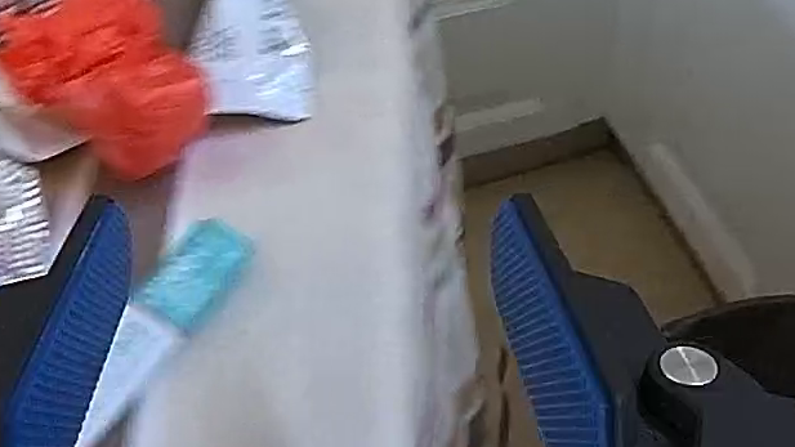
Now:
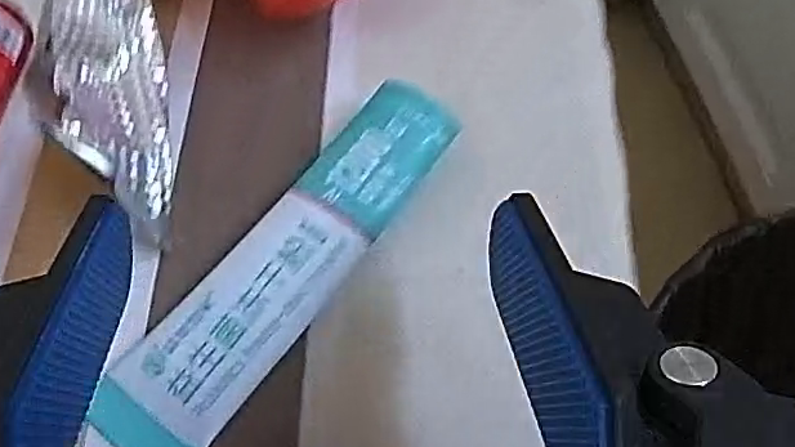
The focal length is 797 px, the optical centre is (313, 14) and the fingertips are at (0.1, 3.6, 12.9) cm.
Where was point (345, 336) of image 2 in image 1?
[165, 411]
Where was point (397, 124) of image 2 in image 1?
[206, 249]
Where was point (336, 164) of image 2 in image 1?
[161, 281]
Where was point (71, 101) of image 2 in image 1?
out of view
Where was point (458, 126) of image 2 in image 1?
[255, 247]
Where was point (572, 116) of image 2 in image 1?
[367, 231]
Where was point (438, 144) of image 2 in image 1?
[237, 261]
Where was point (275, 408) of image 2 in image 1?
out of view
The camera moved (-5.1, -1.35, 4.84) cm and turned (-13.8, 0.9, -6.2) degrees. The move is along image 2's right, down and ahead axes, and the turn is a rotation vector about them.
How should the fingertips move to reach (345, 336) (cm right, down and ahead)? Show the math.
In image 1: (165, 411)
Lens distortion: too large to triangulate
Depth ~ 13.7 cm
Right of the camera ~ 0.6 cm
Down from the camera ~ 5.9 cm
Offset = (right, down, depth) - fingertips = (0.6, 5.9, 13.7) - (0.1, 3.6, 12.9) = (0.5, 2.3, 0.8) cm
Between the fingers? no
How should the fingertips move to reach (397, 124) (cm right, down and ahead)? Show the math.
In image 1: (206, 249)
Lens distortion: small
With the camera's turn undone = (206, 249) rotated by (13.8, -0.9, 6.2) degrees = (184, 38)
Disparity in x = 184 - 397 = -213 px
Pixels from centre = 184 - 313 = -129 px
Depth = (focal length * move right - pixels from centre * move ahead) / disparity = (797 * (-5.1) - (-129) * 4.84) / (-213) = (-4064.7 - (-624.36)) / (-213) = -3440.34 / (-213) = 16.2 cm
Right of the camera = (x - centre x) * depth / focal length = (397 - 313) * 16.2 / 797 = 1.7 cm
Down from the camera = (y - centre y) * depth / focal length = (124 - 14) * 16.2 / 797 = 2.2 cm
Offset = (right, down, depth) - fingertips = (1.7, 2.2, 16.2) - (0.1, 3.6, 12.9) = (1.6, -1.4, 3.3) cm
Between the fingers? no
